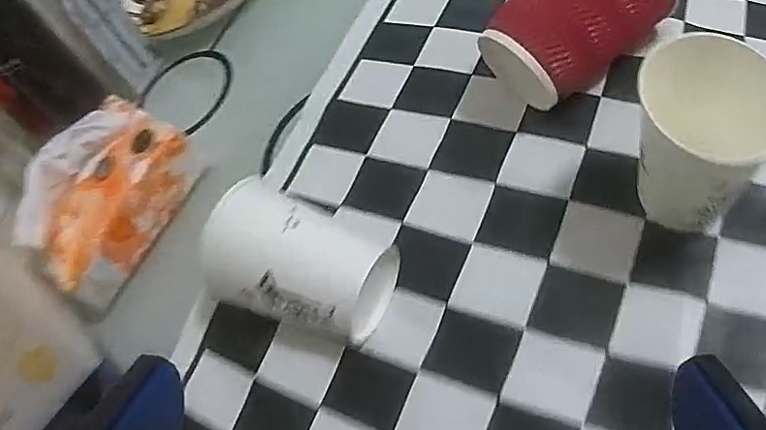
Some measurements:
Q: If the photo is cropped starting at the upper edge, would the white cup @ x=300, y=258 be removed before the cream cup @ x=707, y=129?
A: no
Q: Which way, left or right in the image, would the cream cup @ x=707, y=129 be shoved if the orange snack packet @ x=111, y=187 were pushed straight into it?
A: right
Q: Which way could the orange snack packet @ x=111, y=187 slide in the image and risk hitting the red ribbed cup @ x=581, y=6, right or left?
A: right
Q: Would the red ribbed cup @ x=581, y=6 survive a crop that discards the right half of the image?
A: no
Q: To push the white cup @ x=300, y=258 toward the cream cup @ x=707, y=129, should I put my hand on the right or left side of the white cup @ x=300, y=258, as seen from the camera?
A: left
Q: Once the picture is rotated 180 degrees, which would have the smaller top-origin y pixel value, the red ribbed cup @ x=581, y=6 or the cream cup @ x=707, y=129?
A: the cream cup
